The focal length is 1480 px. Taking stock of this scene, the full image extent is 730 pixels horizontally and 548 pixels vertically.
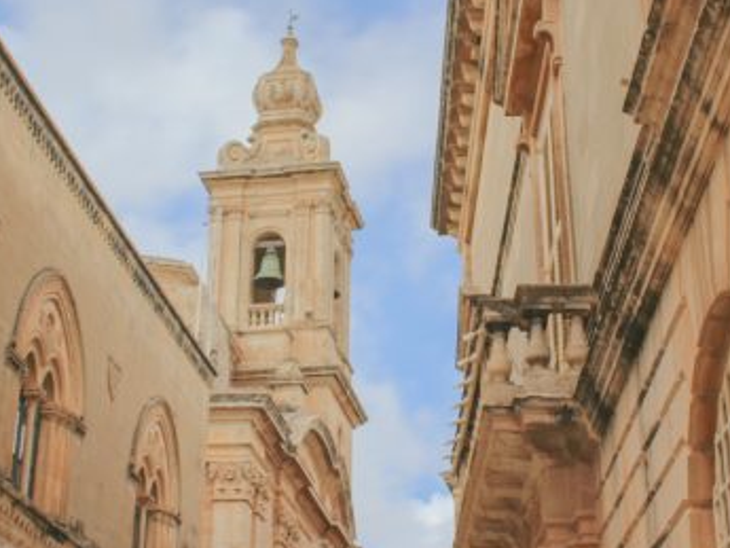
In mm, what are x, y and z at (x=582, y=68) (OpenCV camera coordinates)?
(1947, -1833, 13090)

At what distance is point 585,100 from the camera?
1294 cm

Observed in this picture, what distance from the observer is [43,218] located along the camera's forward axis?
753 inches

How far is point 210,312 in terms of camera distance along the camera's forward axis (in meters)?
38.5

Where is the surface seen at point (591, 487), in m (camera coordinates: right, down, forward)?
(1.87, 1.76, 12.18)

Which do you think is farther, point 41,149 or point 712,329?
point 41,149

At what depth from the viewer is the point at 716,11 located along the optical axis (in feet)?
22.7

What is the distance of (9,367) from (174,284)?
730 inches

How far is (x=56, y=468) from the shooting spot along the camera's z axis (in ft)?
65.0

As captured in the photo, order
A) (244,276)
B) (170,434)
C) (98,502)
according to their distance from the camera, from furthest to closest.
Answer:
1. (244,276)
2. (170,434)
3. (98,502)

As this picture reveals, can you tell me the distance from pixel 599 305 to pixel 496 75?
26.6ft

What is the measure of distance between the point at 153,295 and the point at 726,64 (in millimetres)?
18111

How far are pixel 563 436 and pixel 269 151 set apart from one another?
40.4 metres

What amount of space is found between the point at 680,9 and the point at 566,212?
6684 mm

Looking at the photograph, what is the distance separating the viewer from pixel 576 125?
13511 millimetres

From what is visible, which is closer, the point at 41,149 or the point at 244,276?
the point at 41,149

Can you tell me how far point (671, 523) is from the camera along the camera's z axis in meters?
9.04

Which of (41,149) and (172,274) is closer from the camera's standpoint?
(41,149)

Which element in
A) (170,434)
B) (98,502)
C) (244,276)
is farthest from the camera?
(244,276)

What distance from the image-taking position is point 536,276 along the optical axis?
16652mm

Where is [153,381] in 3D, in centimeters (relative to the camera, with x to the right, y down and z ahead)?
(-346, 176, 2446)

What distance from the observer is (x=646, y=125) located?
8486 millimetres

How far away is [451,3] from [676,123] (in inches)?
596
